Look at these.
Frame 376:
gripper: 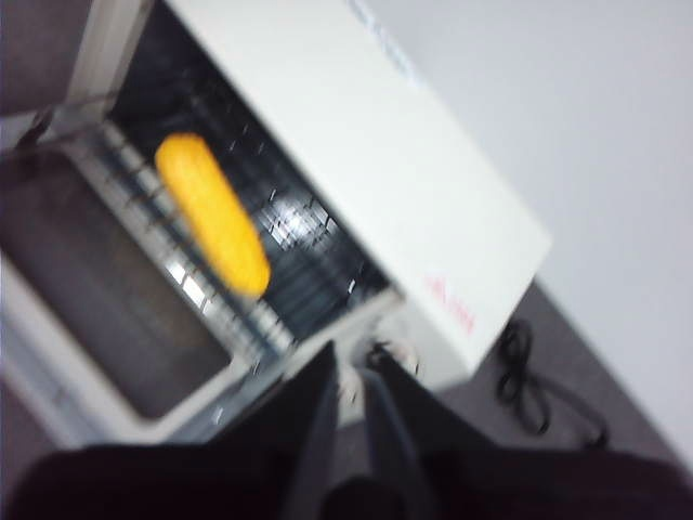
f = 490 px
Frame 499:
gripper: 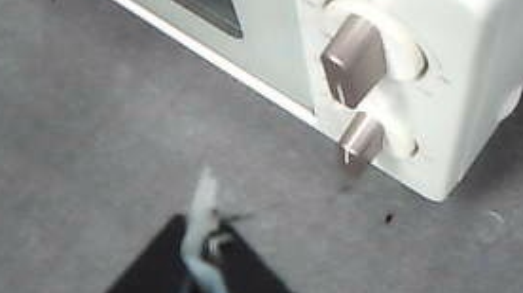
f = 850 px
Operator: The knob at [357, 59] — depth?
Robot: Approx. 25.1 cm
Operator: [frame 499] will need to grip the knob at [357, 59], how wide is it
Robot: Approx. 2.3 cm
